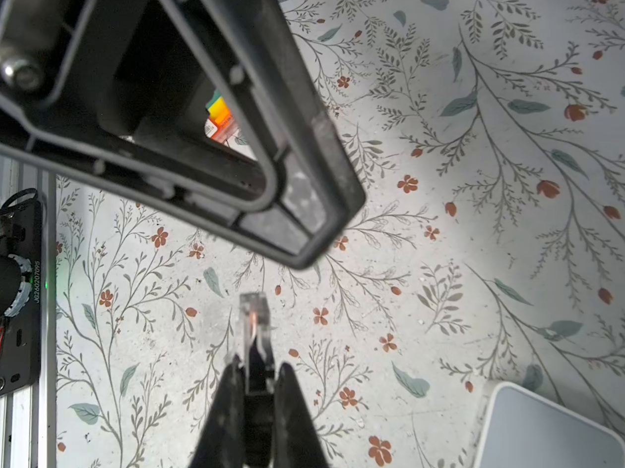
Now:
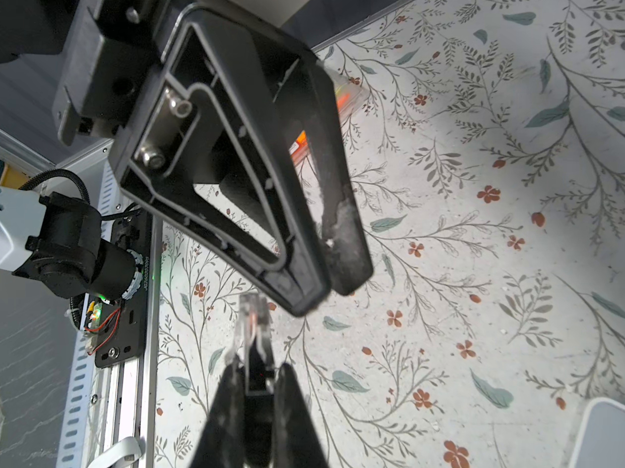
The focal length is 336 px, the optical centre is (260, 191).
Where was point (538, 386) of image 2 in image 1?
[451, 372]
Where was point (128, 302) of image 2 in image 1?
[13, 320]
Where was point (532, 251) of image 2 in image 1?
[446, 240]
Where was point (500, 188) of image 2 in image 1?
[417, 178]
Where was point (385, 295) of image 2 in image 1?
[311, 292]
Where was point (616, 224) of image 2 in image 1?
[514, 213]
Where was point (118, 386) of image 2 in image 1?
[5, 423]
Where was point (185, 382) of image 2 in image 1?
[92, 409]
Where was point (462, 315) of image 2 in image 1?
[384, 308]
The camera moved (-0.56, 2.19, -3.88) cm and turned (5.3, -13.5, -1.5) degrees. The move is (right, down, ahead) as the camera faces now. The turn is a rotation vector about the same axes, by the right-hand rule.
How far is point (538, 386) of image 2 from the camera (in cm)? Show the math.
Match in image 1: (451, 372)
Lens distortion: small, but non-square pixels can throw off triangulation
Estimated depth ≈ 23.2 cm
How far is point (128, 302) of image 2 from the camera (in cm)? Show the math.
Match in image 1: (13, 320)
Lens distortion: small, but non-square pixels can throw off triangulation
Estimated depth ≈ 42.9 cm
